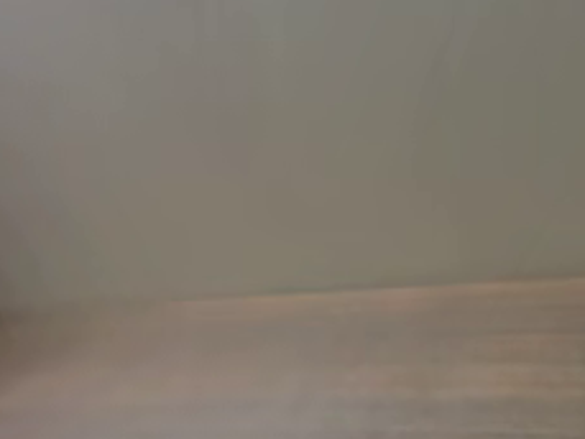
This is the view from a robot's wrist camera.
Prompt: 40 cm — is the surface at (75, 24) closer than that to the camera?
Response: no

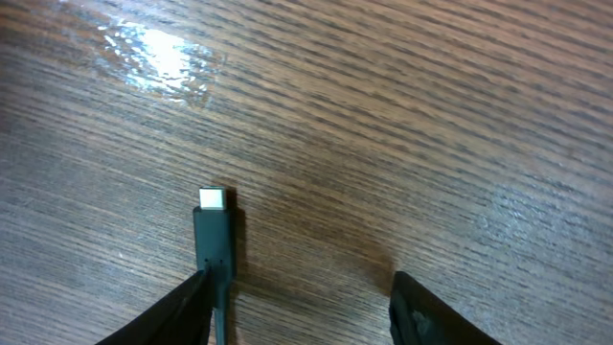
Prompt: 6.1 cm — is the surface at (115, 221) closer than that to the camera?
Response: no

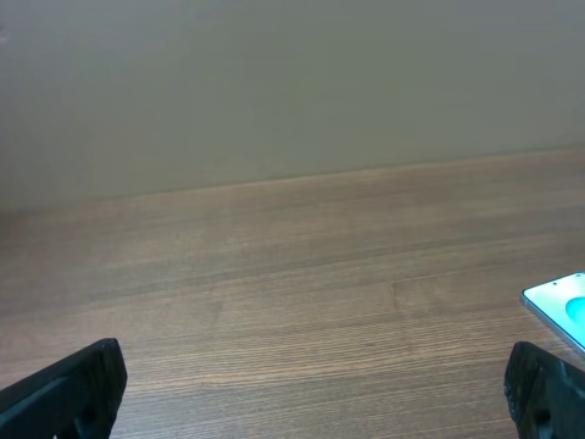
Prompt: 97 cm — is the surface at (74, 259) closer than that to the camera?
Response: yes

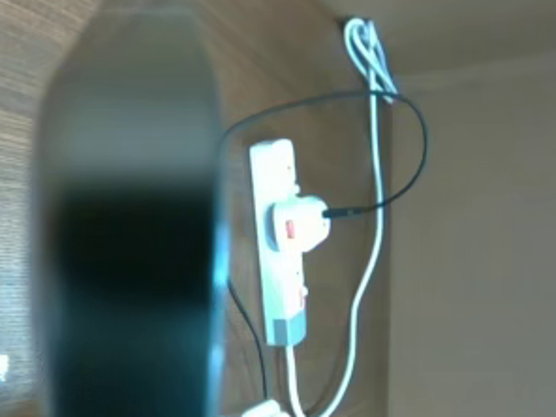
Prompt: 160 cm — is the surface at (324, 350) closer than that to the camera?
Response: yes

